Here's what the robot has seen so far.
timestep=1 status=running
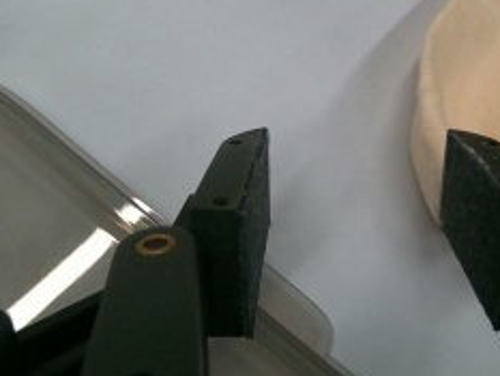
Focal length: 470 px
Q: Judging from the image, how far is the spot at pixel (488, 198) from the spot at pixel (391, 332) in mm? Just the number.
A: 59
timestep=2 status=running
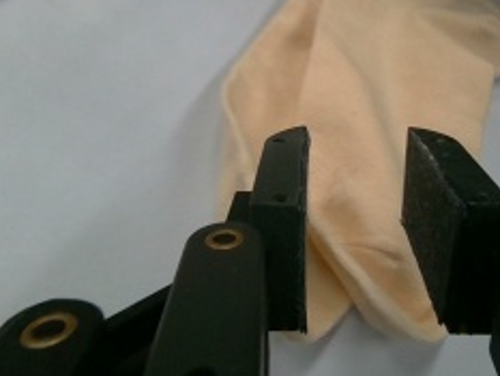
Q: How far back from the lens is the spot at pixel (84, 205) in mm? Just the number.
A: 150
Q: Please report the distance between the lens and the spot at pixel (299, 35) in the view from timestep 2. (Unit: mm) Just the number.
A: 180
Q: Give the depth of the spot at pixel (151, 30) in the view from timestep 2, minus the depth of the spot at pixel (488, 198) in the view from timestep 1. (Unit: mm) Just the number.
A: 103
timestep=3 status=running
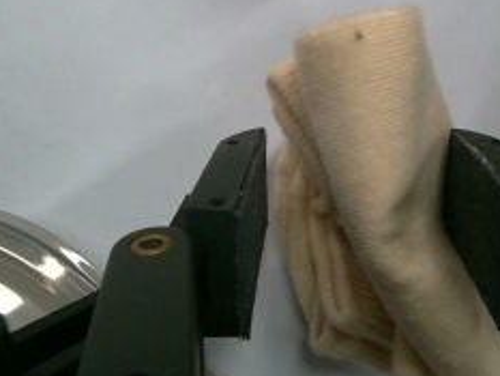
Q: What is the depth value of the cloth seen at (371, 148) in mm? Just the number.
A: 79
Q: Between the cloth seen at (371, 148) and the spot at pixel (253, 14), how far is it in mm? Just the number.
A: 76
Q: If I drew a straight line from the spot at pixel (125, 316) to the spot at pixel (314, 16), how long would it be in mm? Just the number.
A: 113
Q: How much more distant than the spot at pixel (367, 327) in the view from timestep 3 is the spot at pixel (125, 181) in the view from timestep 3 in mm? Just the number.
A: 23
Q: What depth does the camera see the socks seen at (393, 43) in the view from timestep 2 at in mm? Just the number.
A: 182
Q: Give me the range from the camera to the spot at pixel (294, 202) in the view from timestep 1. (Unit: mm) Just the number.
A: 134
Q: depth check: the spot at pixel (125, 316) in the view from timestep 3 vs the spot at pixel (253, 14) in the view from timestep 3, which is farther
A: spot at pixel (253, 14) in the view from timestep 3
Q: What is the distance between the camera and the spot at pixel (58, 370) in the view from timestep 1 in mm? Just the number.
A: 66
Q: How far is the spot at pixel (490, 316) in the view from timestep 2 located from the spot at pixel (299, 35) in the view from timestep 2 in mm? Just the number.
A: 135
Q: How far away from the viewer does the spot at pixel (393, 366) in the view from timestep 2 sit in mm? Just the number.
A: 139
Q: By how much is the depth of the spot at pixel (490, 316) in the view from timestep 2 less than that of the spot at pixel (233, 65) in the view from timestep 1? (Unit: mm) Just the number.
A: 73
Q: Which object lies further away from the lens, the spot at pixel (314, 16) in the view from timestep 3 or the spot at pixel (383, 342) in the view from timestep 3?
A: spot at pixel (314, 16) in the view from timestep 3
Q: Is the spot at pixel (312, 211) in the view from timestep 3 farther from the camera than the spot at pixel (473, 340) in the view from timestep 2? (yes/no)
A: No.
